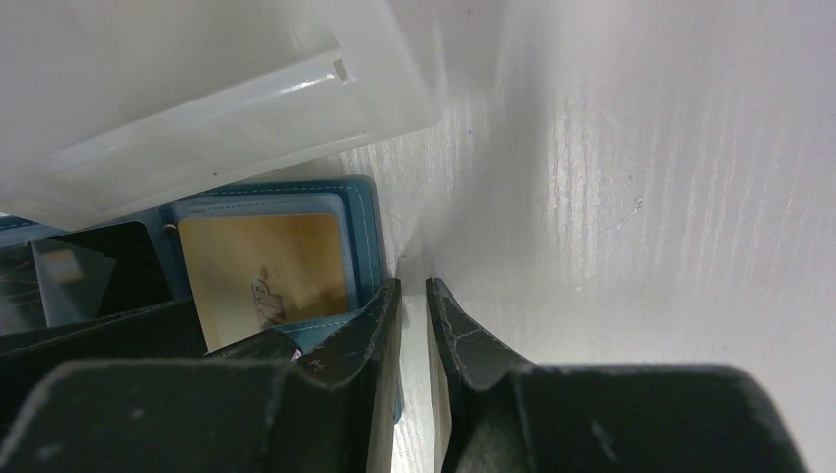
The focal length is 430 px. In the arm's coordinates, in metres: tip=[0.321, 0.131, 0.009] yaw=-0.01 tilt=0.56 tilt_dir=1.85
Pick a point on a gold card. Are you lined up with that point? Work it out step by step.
Gold card: at (265, 258)
Going straight down, the gripper lands at: (413, 280)
Gap right in the picture ≈ -0.049 m
Gap up in the picture ≈ 0.011 m
Picture right, in the arm's axes = (cos(yaw), sin(yaw)) = (cos(-0.01), sin(-0.01)) = (1.000, -0.010)
Picture up, in the arm's axes = (-sin(yaw), cos(yaw)) = (0.010, 1.000)
Move = gap right × picture right + gap up × picture up = -0.049 × (1.000, -0.010) + 0.011 × (0.010, 1.000) = (-0.049, 0.011) m
Goal = tip + move = (0.321, 0.131) + (-0.049, 0.011) = (0.272, 0.142) m
Distance to move = √((-0.049)² + 0.011²) = 0.050 m
Lined up (within 0.02 m)? 0.050 ≥ 0.02, so no
